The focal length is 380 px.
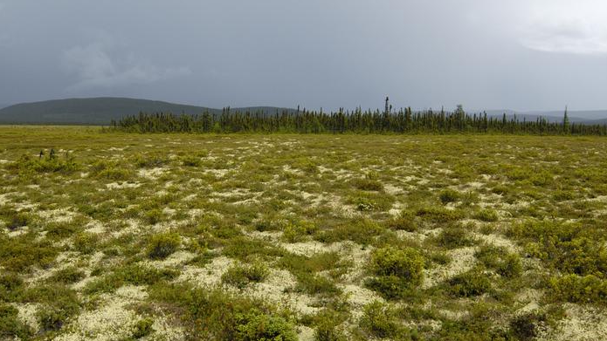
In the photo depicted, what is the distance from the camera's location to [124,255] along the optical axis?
13.0 meters

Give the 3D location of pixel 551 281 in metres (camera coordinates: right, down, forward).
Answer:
(6.94, 3.11, 10.49)

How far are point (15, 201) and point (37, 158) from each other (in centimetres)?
1480

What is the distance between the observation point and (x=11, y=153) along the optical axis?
121ft

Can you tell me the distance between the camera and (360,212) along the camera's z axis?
1793 centimetres

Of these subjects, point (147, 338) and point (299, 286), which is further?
point (299, 286)

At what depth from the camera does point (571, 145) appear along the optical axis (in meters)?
46.9

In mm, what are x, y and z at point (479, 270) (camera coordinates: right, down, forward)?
(5434, 3097, 11572)

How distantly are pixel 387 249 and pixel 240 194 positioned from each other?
1076 cm

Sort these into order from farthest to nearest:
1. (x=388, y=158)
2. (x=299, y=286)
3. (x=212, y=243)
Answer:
(x=388, y=158) > (x=212, y=243) > (x=299, y=286)

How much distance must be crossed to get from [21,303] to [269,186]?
47.6ft

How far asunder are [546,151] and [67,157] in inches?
1819

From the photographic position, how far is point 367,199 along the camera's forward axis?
63.0 feet

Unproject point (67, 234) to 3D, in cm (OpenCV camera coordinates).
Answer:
(-922, 250, 1482)

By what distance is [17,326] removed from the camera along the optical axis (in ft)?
29.2

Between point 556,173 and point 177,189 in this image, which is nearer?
point 177,189

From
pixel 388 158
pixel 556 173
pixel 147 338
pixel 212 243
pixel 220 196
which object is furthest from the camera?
pixel 388 158

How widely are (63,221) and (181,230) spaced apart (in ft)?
17.5

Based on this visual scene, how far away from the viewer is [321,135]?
78513mm

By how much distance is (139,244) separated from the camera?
13.9 m

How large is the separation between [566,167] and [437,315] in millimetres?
25964

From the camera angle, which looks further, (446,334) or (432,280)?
(432,280)

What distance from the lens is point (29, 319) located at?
926 centimetres
